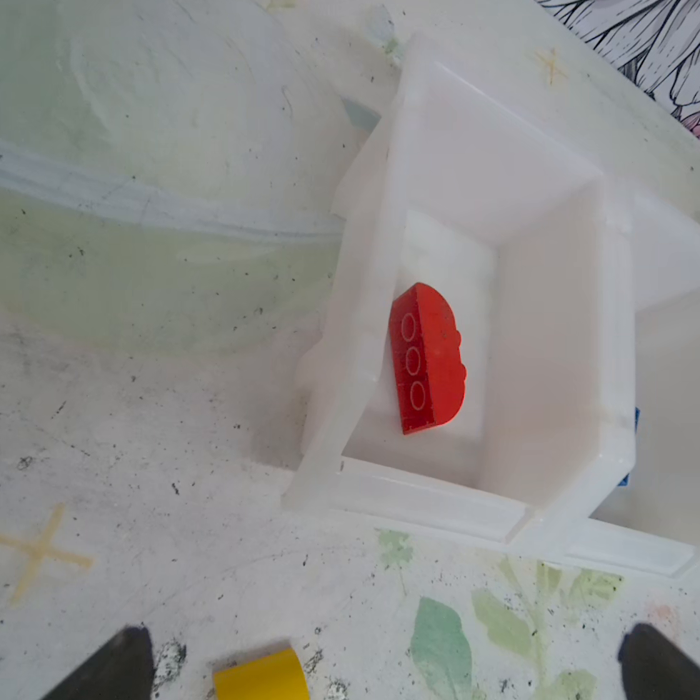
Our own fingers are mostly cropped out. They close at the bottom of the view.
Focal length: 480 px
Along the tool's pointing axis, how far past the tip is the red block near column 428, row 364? 0.14 meters.
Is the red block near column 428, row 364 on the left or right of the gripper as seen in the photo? Right.
